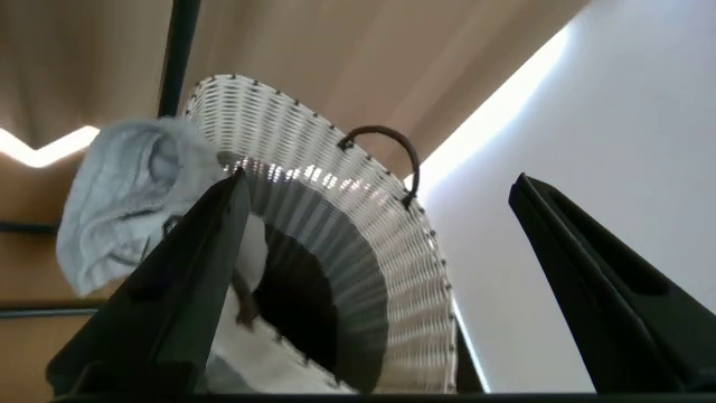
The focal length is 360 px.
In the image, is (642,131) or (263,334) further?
(642,131)

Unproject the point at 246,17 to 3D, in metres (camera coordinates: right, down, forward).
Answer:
(-0.200, -0.336, 0.660)

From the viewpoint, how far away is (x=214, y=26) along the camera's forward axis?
2.136ft

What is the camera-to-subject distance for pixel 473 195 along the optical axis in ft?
3.188

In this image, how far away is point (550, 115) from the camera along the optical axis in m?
0.794

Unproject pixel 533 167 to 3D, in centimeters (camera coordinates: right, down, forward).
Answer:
(40.8, -8.0, 83.9)

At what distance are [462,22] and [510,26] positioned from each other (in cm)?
10.7

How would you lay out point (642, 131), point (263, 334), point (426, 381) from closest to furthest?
point (263, 334)
point (426, 381)
point (642, 131)

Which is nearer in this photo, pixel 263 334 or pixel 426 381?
pixel 263 334

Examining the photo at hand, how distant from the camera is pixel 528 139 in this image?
0.838m

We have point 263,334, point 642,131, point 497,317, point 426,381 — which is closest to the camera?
point 263,334

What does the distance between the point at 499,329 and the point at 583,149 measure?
1.553 ft

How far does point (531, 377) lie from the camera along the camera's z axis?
0.846 meters

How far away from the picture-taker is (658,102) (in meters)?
0.648

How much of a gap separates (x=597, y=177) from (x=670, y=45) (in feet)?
0.826

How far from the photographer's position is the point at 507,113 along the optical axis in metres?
0.881

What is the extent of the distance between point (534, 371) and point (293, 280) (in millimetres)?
596

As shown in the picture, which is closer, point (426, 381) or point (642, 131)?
point (426, 381)

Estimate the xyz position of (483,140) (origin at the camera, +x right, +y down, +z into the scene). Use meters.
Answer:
(0.329, -0.159, 0.940)

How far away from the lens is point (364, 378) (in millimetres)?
609

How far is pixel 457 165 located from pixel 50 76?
0.902 meters

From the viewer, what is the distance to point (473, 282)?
977 millimetres

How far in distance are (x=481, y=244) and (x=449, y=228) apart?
0.113m
